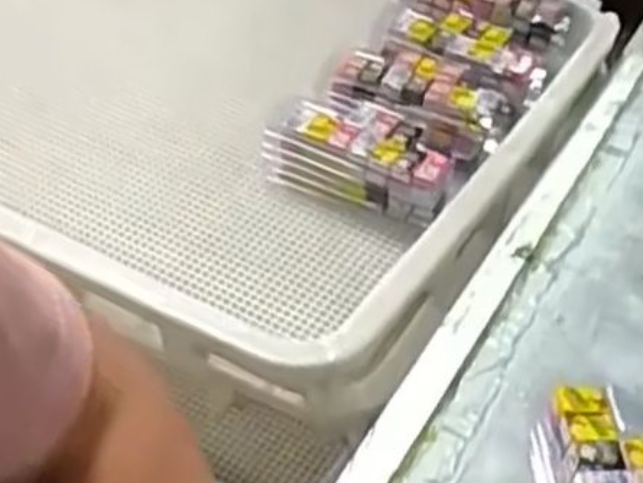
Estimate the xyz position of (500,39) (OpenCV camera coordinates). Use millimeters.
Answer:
(144, -161, 839)

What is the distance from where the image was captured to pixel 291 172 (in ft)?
2.44

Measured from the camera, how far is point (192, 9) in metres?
1.04

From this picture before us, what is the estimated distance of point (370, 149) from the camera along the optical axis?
72.0 cm

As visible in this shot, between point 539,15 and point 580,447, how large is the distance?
0.45m

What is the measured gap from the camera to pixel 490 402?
1.918 ft

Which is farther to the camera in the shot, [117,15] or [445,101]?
[117,15]

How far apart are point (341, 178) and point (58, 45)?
403mm

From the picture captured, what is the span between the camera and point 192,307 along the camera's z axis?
0.60 meters

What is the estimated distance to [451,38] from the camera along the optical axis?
0.84m

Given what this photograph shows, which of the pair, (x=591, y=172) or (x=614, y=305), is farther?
(x=591, y=172)

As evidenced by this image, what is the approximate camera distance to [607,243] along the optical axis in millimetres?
696

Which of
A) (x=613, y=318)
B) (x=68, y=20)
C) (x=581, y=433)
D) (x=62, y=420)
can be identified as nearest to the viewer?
(x=62, y=420)

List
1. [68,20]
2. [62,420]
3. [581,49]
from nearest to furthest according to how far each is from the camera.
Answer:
[62,420]
[581,49]
[68,20]

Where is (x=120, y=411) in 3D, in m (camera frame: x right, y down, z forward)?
(-0.070, 0.059, 0.357)

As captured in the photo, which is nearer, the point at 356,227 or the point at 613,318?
the point at 613,318

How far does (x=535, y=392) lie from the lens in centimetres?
58.9

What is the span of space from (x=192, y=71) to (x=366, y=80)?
25.9cm

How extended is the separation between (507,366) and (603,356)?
5.9 centimetres

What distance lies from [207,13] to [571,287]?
0.52 meters

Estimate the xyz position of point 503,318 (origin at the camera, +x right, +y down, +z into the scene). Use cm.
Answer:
(11.4, 4.9, 64.3)

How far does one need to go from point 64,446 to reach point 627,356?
0.38 meters

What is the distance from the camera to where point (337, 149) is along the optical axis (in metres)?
0.72
